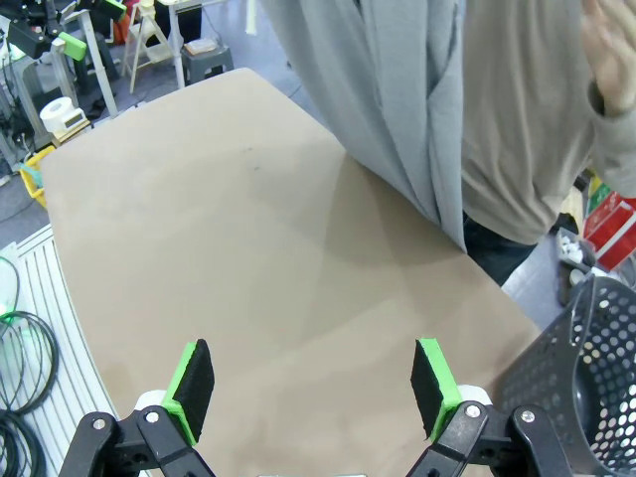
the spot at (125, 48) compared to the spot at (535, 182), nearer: The spot at (535, 182)
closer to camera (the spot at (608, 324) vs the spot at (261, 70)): The spot at (608, 324)
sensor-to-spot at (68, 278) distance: 50.1 centimetres
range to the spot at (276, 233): 58.1 centimetres
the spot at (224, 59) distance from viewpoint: 192.4 centimetres
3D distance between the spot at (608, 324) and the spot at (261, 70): 269.1 centimetres
